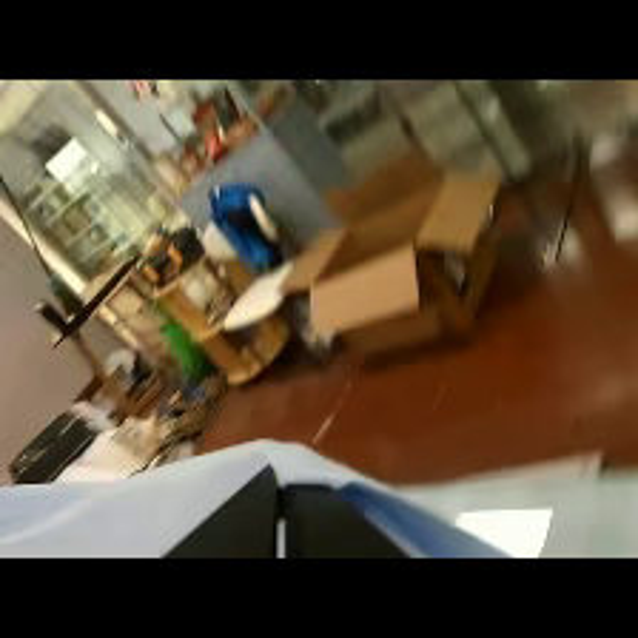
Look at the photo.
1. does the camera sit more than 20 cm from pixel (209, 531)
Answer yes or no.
no
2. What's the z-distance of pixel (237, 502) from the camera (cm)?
16.1 cm
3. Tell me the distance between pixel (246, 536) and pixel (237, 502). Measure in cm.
2.1 cm
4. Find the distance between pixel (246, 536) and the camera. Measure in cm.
14.1 cm
